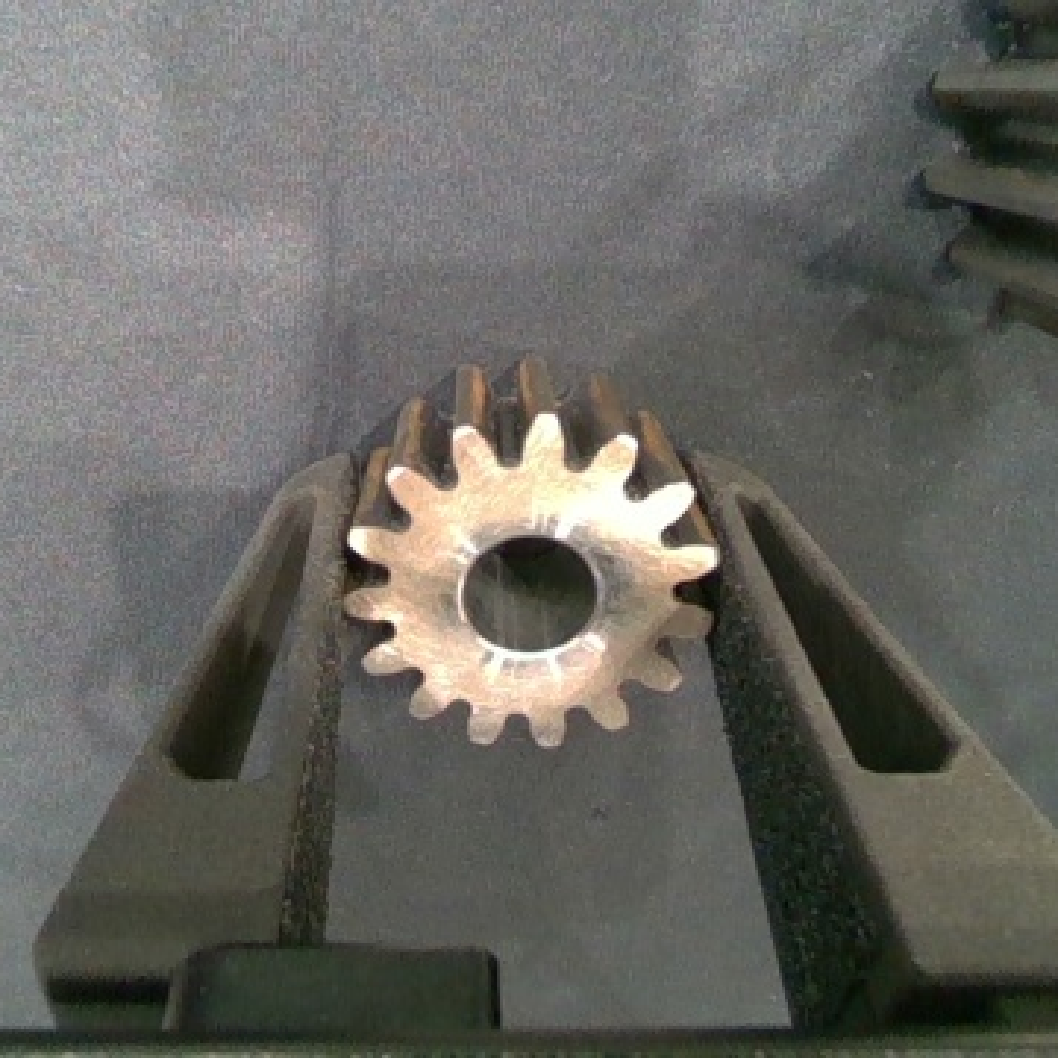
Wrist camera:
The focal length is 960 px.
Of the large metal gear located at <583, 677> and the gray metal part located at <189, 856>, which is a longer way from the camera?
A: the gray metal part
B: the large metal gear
B
